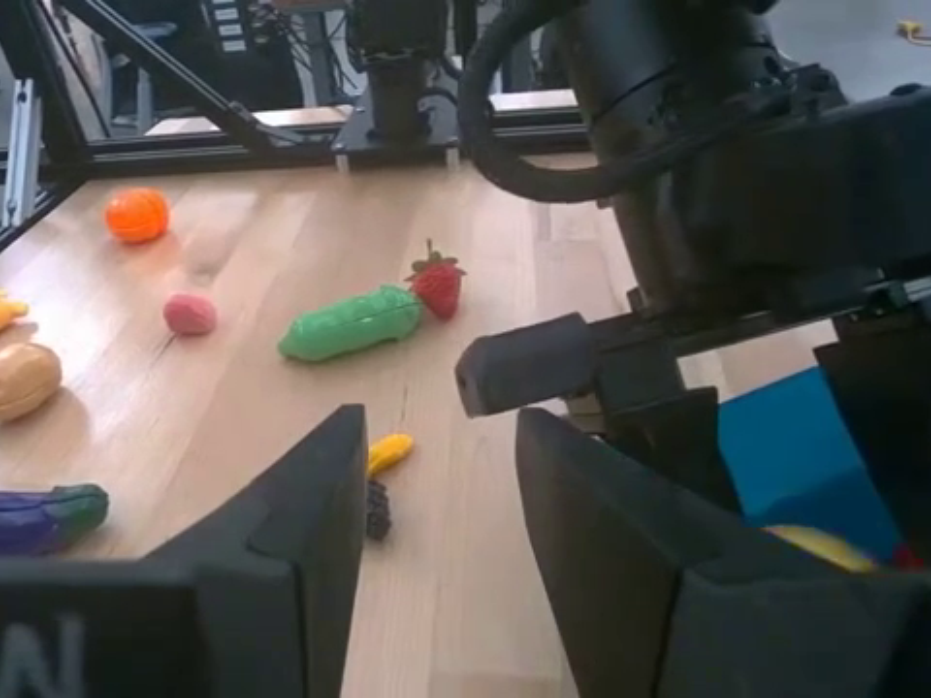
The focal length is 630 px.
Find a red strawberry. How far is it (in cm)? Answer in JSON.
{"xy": [439, 274], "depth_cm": 40.4}
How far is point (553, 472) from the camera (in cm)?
8.7
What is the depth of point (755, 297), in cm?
17.9
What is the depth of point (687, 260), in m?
0.18
